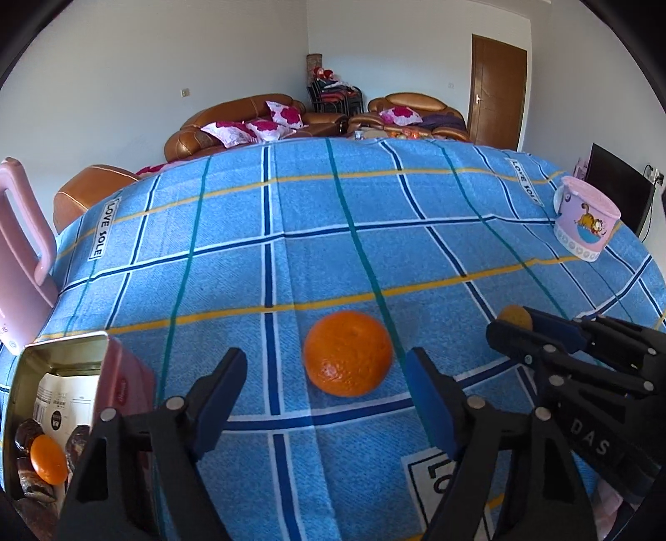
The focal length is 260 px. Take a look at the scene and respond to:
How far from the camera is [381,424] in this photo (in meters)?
0.115

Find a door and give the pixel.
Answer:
[494,91]

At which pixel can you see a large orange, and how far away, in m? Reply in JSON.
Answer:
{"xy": [347, 353], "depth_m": 0.115}

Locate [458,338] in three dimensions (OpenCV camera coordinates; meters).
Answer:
(0.087, 0.035, 0.150)

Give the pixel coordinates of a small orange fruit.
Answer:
(48, 459)

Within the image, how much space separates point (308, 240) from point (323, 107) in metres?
3.809

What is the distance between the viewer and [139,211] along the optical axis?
0.245 metres

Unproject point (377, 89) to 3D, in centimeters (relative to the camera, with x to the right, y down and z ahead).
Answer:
(79.0, -298.5, 299.9)

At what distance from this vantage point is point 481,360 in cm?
13.6

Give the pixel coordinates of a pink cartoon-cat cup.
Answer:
(584, 224)

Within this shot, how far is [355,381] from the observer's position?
0.114m

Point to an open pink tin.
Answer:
[61, 353]

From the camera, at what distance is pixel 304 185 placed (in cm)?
25.7

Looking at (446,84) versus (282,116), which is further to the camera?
(446,84)

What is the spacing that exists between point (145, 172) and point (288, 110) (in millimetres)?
1934

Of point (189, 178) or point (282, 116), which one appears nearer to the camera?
point (189, 178)

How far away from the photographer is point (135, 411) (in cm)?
10.1

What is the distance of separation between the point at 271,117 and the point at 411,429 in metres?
3.050

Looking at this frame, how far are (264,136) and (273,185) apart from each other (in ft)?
7.159

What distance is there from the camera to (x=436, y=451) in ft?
0.329

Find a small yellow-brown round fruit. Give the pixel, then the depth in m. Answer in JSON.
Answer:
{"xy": [515, 316], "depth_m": 0.122}

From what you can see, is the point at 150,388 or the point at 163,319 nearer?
the point at 150,388

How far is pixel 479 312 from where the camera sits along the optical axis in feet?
0.530
